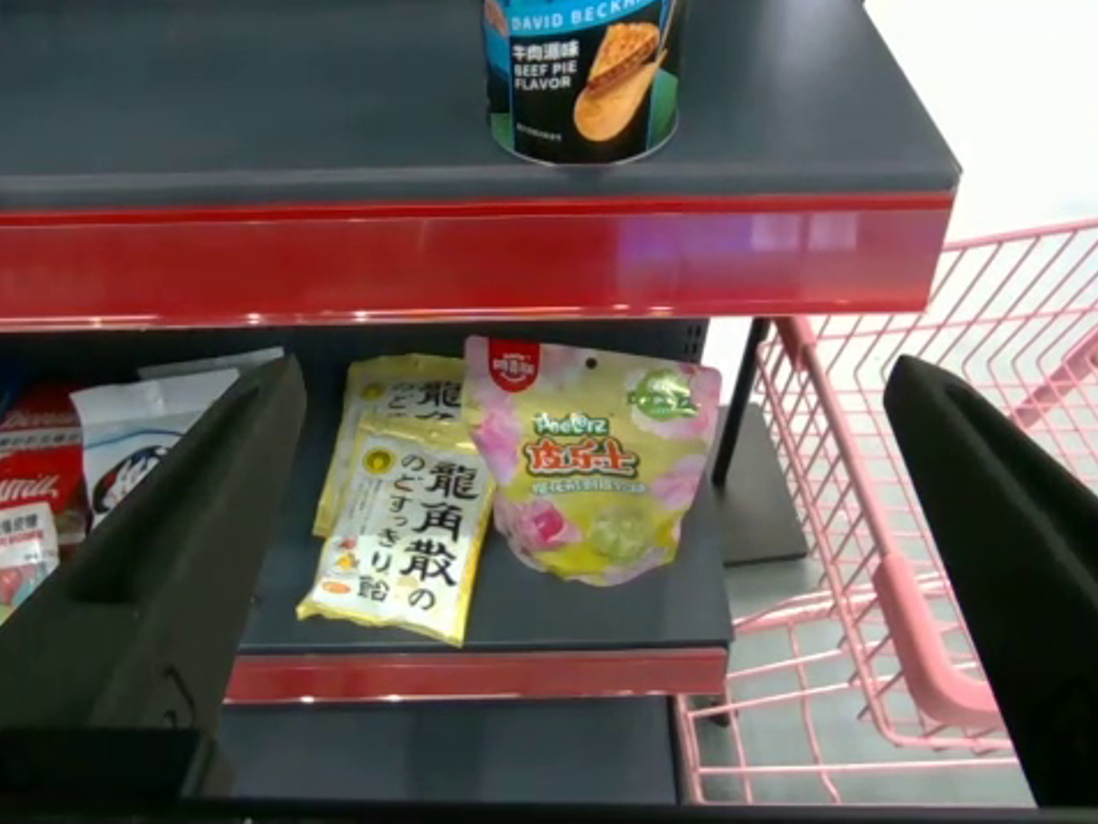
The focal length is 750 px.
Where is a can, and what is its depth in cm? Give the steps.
Position in the image: (584, 49)
Edge pixels: (487, 78), (677, 78)
Apparent size = 677 - 487 = 190 px
Physical size ≈ 6.2 cm
Depth = focal length * physical size / apparent size = 750 * 6.2 / 190 = 24.5 cm
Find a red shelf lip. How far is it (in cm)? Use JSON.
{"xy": [543, 675], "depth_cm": 60.0}
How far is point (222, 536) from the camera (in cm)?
9.4
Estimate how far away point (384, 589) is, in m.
0.588
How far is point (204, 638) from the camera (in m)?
0.088
